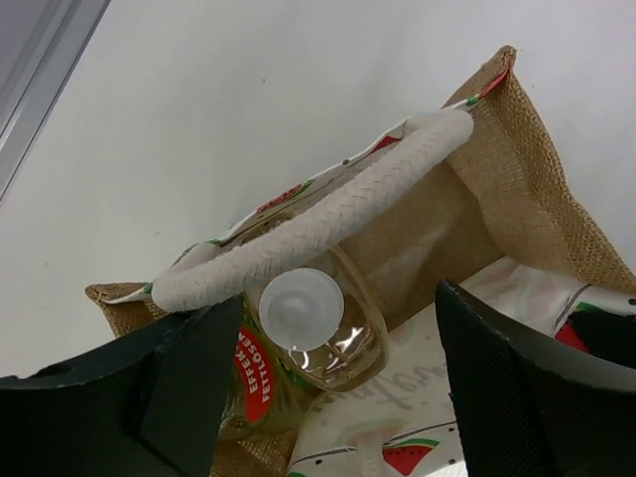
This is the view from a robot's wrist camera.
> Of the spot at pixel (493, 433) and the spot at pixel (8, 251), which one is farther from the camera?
The spot at pixel (8, 251).
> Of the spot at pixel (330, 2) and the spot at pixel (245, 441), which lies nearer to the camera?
The spot at pixel (245, 441).
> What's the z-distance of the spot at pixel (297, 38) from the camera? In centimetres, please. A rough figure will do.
About 35 centimeters.
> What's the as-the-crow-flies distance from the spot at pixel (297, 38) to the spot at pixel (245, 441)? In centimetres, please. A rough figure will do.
About 30 centimeters.
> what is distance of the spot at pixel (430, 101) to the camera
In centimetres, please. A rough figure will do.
About 34 centimeters.
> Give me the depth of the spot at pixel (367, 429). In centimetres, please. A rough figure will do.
About 23 centimeters.
